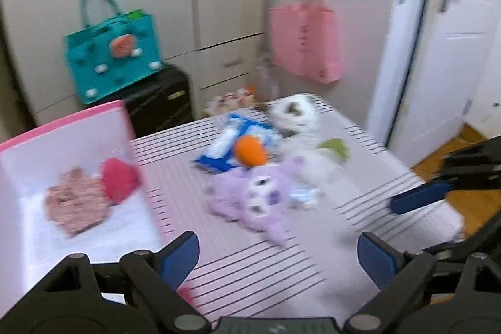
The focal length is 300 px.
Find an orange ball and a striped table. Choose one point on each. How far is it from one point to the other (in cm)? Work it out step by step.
Orange ball: pixel (251, 151), depth ≈ 38.4 cm
Striped table: pixel (273, 272), depth ≈ 30.0 cm
Difference across the image ≈ 13.4 cm
Depth difference = 38.4 - 30.0 = 8.4 cm
Distance = sqrt(difference across the image^2 + depth difference^2) = sqrt(13.4^2 + 8.4^2) = 15.8 cm
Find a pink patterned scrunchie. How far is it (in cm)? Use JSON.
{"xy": [73, 202], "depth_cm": 30.7}
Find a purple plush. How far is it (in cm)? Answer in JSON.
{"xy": [253, 196], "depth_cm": 33.0}
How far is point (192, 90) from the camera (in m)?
1.210
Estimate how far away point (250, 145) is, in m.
0.386
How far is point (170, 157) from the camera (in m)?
0.425
